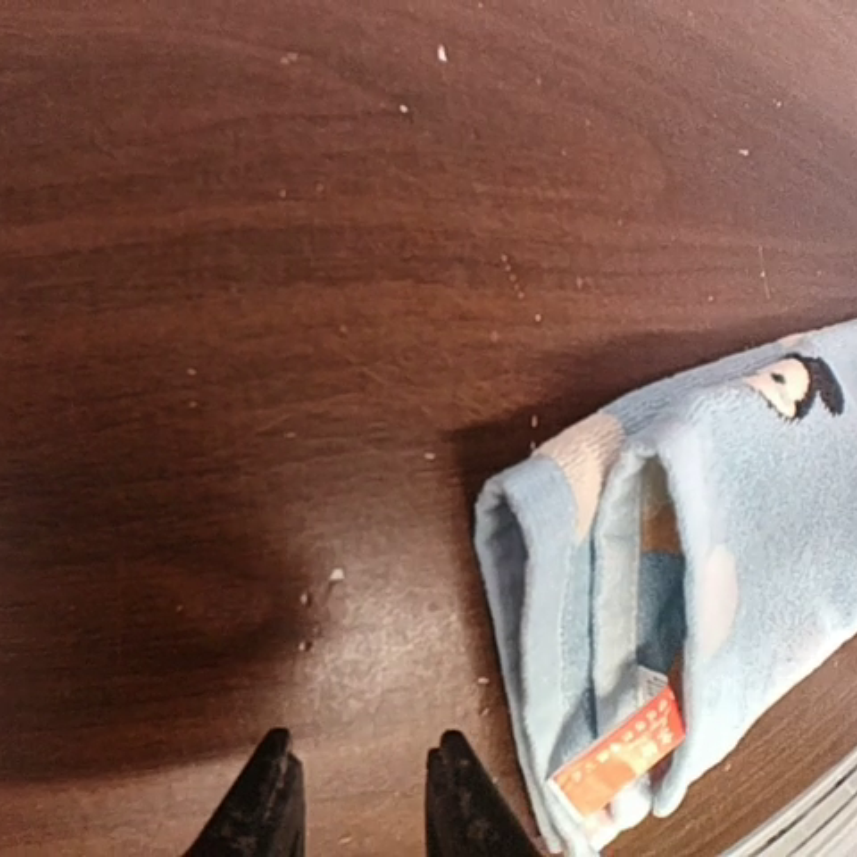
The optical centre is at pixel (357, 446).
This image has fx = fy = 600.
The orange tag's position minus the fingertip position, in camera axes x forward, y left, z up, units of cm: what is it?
(3.3, -6.7, -2.3)
